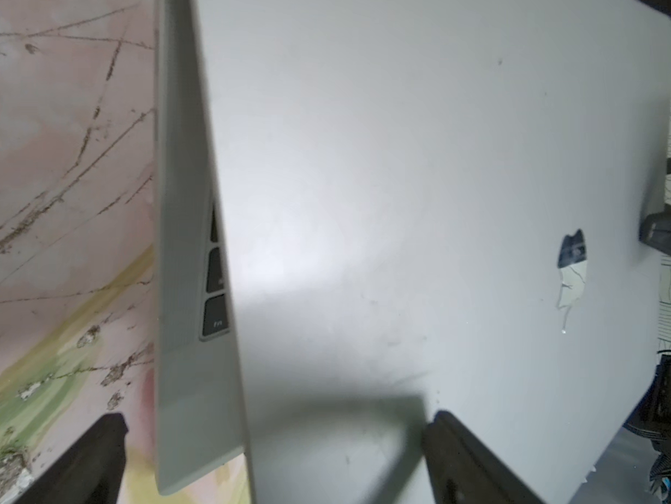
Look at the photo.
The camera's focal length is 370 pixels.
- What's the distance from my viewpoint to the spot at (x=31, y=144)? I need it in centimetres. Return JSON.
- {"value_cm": 12.9}
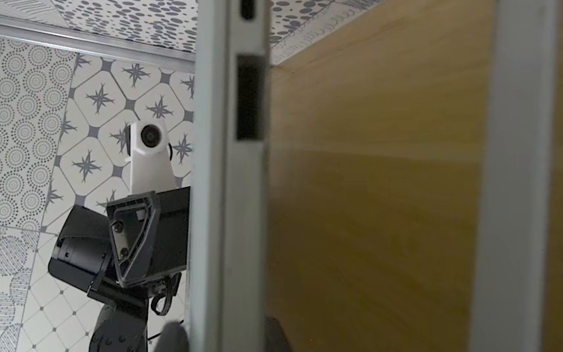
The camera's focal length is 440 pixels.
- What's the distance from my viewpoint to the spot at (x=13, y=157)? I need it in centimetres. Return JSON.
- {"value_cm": 72.3}
